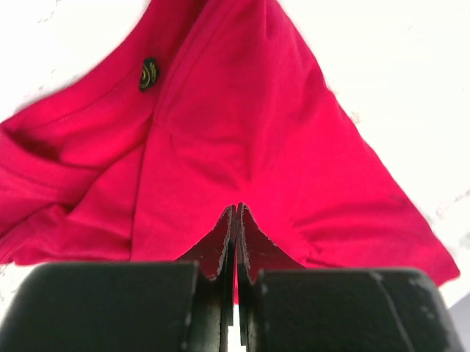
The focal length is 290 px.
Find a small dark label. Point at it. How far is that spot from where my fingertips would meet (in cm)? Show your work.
Where the fingertips would meet: at (236, 213), depth ~ 14.9 cm
Small dark label: at (150, 72), depth ~ 15.7 cm
Ahead = object depth - fingertip depth = 15.7 - 14.9 = 0.8 cm
Right of the fingertips ~ -4.7 cm
Down from the fingertips ~ -7.6 cm
Total distance = sqrt(ahead**2 + right**2 + down**2) = sqrt(0.8**2 + (-4.7)**2 + (-7.6)**2) = 9.0 cm
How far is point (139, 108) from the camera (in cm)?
17.0
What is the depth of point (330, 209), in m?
0.292
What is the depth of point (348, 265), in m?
0.366
